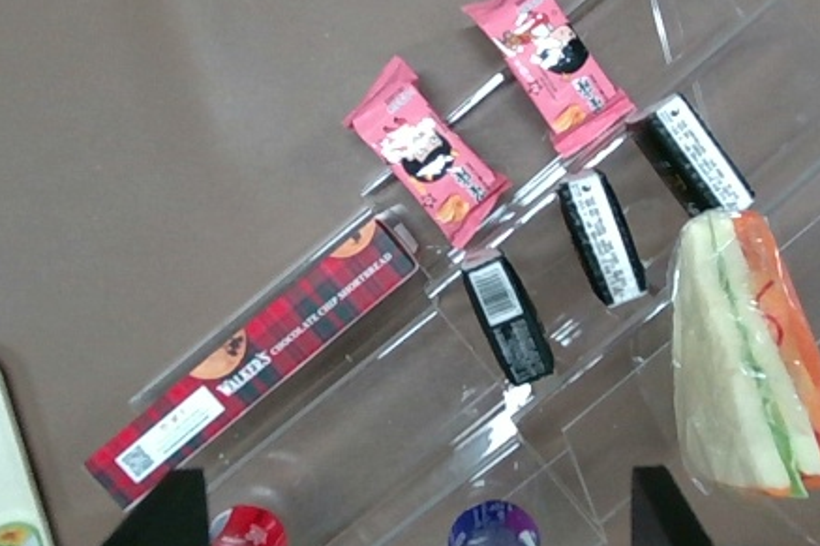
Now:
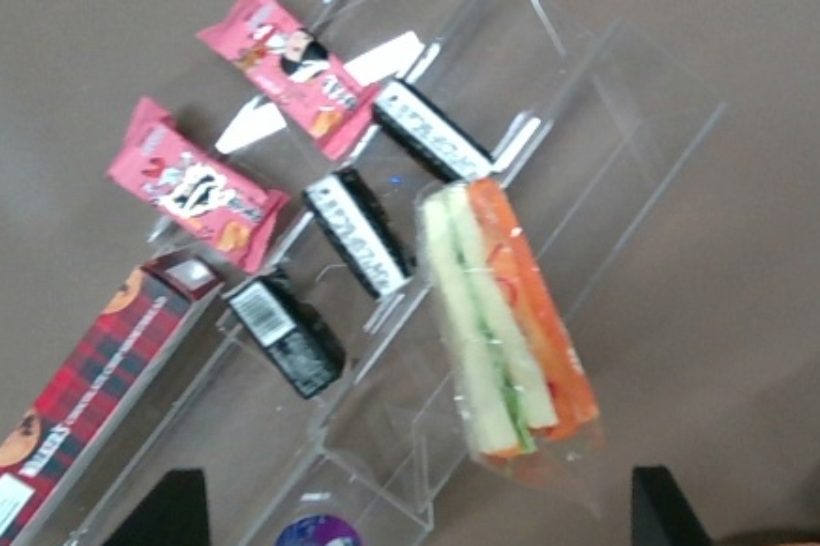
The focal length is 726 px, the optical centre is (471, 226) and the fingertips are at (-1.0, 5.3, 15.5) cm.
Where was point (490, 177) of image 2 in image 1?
[754, 211]
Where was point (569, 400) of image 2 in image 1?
out of view
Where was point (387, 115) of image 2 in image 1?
[664, 128]
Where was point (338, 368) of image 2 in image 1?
[551, 364]
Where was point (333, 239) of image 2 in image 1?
[579, 236]
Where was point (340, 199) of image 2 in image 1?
[598, 199]
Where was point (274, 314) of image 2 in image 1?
[507, 296]
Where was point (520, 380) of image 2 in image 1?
[789, 422]
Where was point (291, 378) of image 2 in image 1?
[507, 362]
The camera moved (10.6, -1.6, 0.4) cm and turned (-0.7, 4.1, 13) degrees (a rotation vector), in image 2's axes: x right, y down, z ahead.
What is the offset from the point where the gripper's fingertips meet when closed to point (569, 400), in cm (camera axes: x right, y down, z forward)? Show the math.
Same point in image 1: out of view, so can't triangulate
Estimated depth ≈ 30.8 cm
Right of the camera = (x - centre x) · depth / focal length = (569 - 471) · 30.8 / 726 = 4.2 cm
Down from the camera = (y - centre y) · depth / focal length = (400 - 226) · 30.8 / 726 = 7.4 cm
Offset = (right, down, depth) - fingertips = (4.2, 7.4, 30.8) - (-1.0, 5.3, 15.5) = (5.2, 2.1, 15.3) cm
Would closing now pinch that exact spot? no
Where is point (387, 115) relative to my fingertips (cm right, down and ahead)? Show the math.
Same point in image 1: (664, 128)
Lens distortion: small
Without the rotation = (664, 128) rotated by (0.7, -4.1, -13) degrees = (583, 86)
Disparity in x = 583 - 387 = 196 px
Pixels from centre = 583 - 471 = 112 px
Depth = (focal length · move right - pixels from centre · move ahead) / disparity = (726 · 10.6 - 112 · 0.4) / 196 = (7695.6 - 44.8) / 196 = 7650.8 / 196 = 39.0 cm
Right of the camera = (x - centre x) · depth / focal length = (387 - 471) · 39.0 / 726 = -4.5 cm
Down from the camera = (y - centre y) · depth / focal length = (115 - 226) · 39.0 / 726 = -6.0 cm
Offset = (right, down, depth) - fingertips = (-4.5, -6.0, 39.0) - (-1.0, 5.3, 15.5) = (-3.5, -11.3, 23.5) cm
Would closing now pinch that exact spot? no
